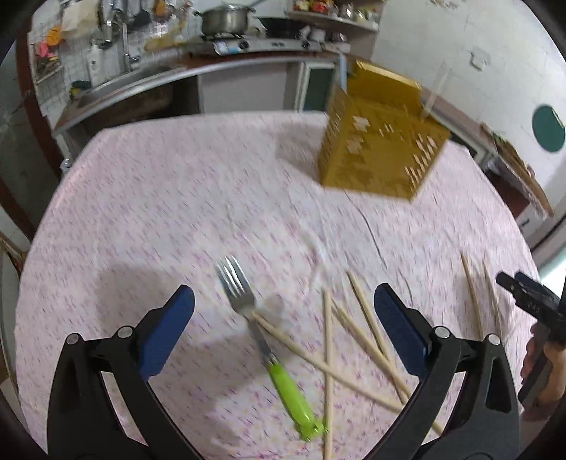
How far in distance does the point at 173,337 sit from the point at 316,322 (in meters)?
0.14

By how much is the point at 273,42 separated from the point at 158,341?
1.23m

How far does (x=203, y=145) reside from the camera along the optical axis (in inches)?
12.55

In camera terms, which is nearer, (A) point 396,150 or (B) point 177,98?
(A) point 396,150

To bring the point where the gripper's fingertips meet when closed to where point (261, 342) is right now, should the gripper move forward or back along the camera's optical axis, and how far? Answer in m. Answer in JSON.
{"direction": "forward", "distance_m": 0.038}

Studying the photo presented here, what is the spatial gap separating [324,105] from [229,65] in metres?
0.86

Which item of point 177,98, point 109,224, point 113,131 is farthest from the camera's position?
point 177,98

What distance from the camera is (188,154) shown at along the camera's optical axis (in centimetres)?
30.1

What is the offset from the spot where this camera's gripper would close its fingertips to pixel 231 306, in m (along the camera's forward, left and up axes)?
(0.054, 0.046, -0.039)

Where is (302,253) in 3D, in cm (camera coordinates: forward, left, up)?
(22.6, -2.0, -2.9)

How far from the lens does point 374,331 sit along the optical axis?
18.1cm

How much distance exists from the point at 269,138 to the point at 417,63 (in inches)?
66.55

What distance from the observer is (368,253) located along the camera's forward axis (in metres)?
0.23

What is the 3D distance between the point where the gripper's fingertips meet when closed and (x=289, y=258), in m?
0.09

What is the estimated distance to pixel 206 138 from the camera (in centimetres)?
33.2

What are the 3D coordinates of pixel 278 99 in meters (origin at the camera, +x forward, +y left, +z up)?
(1.144, 0.026, 0.743)

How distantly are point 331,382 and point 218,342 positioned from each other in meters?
0.10

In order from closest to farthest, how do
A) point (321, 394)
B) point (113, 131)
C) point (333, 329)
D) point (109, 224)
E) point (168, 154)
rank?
point (321, 394) < point (333, 329) < point (109, 224) < point (168, 154) < point (113, 131)

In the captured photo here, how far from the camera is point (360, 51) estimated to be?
1.34 meters

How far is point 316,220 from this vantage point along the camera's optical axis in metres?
0.25

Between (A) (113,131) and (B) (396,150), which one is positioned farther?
(A) (113,131)

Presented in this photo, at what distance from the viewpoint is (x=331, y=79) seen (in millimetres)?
1196

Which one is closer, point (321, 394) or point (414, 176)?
point (321, 394)

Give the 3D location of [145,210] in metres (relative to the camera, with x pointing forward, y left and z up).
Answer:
(0.230, 0.169, 0.018)

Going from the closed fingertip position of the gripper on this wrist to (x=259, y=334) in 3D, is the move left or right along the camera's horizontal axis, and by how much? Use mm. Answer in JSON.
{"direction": "left", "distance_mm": 20}

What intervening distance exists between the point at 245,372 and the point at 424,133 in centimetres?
31.9

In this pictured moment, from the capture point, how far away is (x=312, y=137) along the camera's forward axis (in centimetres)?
36.3
